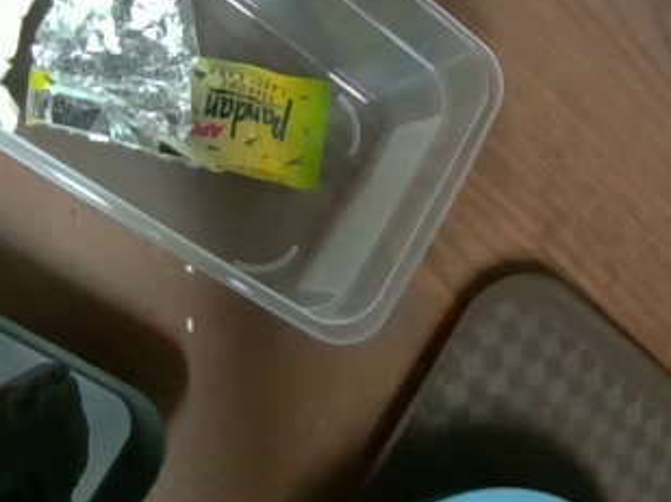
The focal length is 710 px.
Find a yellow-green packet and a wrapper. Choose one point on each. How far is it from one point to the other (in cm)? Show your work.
Yellow-green packet: at (250, 118), depth ≈ 33.0 cm
Wrapper: at (120, 53), depth ≈ 29.8 cm
Gap in the image plane ≈ 5.5 cm
Depth gap = 33.0 − 29.8 = 3.2 cm
Straight-line distance = √(gap in the image plane² + depth gap²) = √(5.5² + 3.2²) = 6.4 cm
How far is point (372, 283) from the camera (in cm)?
26.3
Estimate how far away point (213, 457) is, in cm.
31.2
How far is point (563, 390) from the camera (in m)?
0.388
